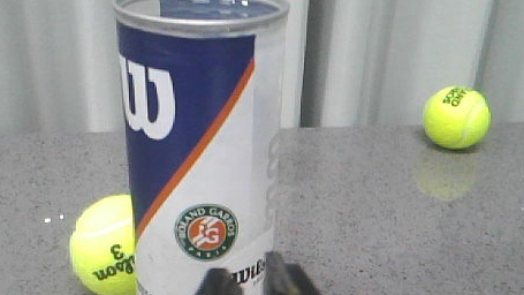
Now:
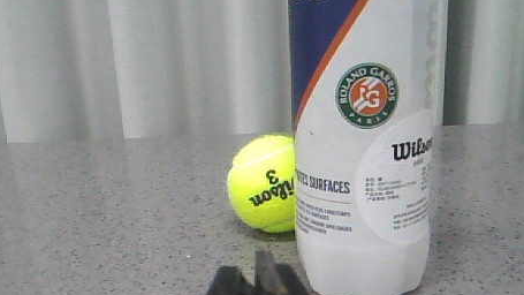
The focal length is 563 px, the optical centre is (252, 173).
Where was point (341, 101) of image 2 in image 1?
[180, 236]
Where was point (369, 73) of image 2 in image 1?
[207, 212]
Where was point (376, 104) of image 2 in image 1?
[215, 240]
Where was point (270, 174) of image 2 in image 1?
[114, 249]
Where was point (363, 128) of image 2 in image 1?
[202, 261]
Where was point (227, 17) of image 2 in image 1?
[74, 9]
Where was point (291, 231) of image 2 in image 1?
hidden
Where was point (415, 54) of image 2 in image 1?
[254, 192]
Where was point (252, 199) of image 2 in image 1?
[96, 274]
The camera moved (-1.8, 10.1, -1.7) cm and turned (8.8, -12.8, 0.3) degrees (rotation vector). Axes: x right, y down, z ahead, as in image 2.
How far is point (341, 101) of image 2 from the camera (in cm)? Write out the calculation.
Match in image 1: (180, 236)
Lens distortion: small
Corrected for the turn = (180, 236) rotated by (-8.8, 12.8, -0.3) degrees = (307, 326)
Disparity in y = 326 - 101 = 225 px
Pixels from centre = 326 - 173 = 153 px
Depth = (focal length · move down - pixels from centre · move ahead) / disparity = (563 · 10.1 - 153 · (-1.7)) / 225 = (5686.3 - (-260.1)) / 225 = 5946.4 / 225 = 26.4 cm
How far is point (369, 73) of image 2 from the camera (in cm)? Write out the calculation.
Match in image 1: (207, 212)
Lens distortion: small
Corrected for the turn = (207, 212) rotated by (-8.8, 12.8, -0.3) degrees = (335, 301)
Disparity in y = 301 - 73 = 228 px
Pixels from centre = 301 - 173 = 128 px
Depth = (focal length · move down - pixels from centre · move ahead) / disparity = (563 · 10.1 - 128 · (-1.7)) / 228 = (5686.3 - (-217.6)) / 228 = 5903.9 / 228 = 25.9 cm
